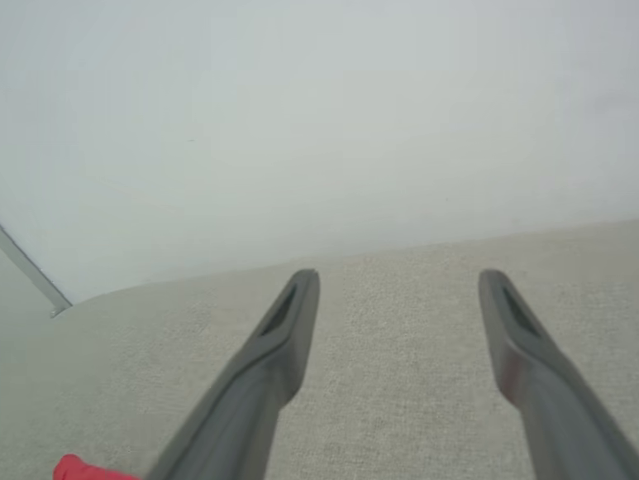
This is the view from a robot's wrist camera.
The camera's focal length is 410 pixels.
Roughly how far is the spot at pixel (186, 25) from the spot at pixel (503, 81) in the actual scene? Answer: 17.8 in
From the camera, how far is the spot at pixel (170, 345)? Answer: 18.6 in
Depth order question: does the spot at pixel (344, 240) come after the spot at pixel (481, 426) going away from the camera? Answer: Yes
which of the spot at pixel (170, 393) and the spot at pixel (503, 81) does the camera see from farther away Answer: The spot at pixel (503, 81)
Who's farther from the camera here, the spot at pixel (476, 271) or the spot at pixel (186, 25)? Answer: The spot at pixel (186, 25)
